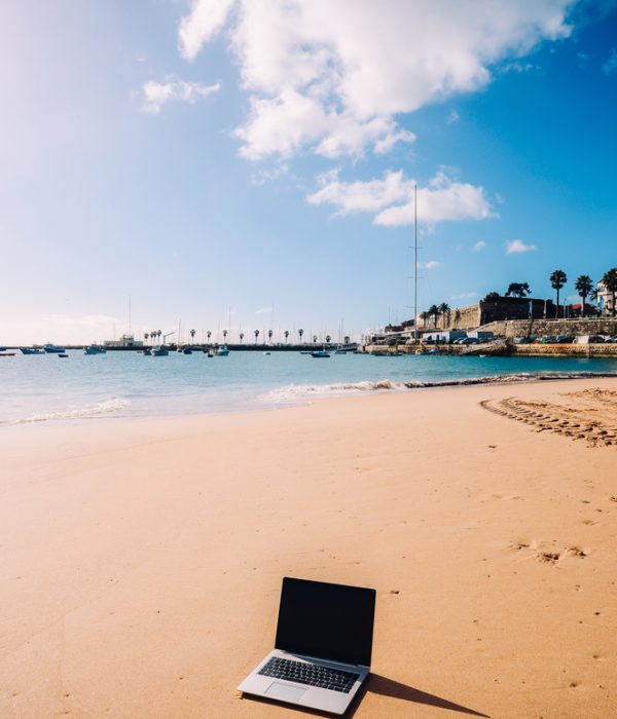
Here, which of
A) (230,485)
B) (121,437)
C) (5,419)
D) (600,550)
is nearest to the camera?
(600,550)

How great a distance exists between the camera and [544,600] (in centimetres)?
443

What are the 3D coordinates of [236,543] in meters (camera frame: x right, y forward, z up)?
(-0.87, 5.92, -2.20)

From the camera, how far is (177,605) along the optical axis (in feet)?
14.7

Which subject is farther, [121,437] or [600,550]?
[121,437]

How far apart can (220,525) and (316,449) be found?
16.1 feet

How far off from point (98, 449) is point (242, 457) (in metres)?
4.14

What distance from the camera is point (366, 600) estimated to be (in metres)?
3.49

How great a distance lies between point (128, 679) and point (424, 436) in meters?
10.1

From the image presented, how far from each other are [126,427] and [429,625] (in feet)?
46.7

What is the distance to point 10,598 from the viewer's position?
15.2 feet

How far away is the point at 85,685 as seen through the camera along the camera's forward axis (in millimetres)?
3416

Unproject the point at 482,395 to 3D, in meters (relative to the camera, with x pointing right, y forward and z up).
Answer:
(8.75, 24.88, -1.83)

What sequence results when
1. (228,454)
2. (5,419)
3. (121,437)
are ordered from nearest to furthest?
(228,454), (121,437), (5,419)

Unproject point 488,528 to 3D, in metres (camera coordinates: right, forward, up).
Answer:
(2.27, 6.24, -2.13)

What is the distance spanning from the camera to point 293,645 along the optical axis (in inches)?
141

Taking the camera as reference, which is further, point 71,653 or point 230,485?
point 230,485

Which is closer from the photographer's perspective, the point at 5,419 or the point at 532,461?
the point at 532,461

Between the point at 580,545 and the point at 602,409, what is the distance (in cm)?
1463

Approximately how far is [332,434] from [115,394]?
2474 centimetres

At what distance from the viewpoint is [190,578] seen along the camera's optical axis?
198 inches

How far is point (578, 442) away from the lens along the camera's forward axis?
37.3ft

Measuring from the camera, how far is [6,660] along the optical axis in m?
3.70
